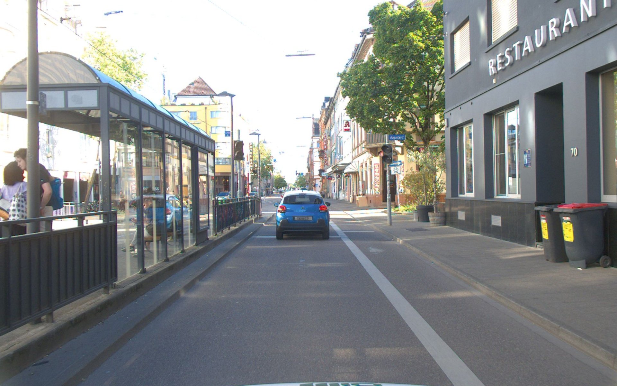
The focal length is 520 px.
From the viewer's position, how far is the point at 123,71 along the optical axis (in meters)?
42.7

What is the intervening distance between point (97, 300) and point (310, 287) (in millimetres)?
3321

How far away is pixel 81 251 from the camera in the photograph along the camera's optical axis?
552cm

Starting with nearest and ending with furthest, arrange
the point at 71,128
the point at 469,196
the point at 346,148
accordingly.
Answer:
1. the point at 71,128
2. the point at 469,196
3. the point at 346,148

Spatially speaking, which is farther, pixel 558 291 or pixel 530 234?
pixel 530 234

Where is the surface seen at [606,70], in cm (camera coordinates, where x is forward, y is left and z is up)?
(952, -537, 209)

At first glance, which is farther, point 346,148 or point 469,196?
point 346,148

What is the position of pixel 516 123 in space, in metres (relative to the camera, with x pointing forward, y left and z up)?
(13.71, -5.36, 1.68)

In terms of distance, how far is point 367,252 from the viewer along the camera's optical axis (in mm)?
12454

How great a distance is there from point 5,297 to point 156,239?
5.13 meters

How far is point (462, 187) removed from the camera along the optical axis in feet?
60.2

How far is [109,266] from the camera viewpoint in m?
6.26

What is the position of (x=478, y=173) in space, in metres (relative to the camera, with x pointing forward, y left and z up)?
(15.58, -4.95, 0.47)

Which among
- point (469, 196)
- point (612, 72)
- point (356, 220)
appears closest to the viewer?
point (612, 72)

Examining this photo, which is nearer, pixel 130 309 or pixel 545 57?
pixel 130 309

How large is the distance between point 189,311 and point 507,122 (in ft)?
35.2

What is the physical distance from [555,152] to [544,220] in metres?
2.59

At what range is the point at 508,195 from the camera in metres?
14.2

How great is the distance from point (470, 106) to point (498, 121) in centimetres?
149

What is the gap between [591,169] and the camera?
9.71 meters

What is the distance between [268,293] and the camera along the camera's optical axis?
768 centimetres

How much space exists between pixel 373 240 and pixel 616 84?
25.2 feet

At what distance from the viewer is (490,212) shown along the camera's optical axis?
1450cm
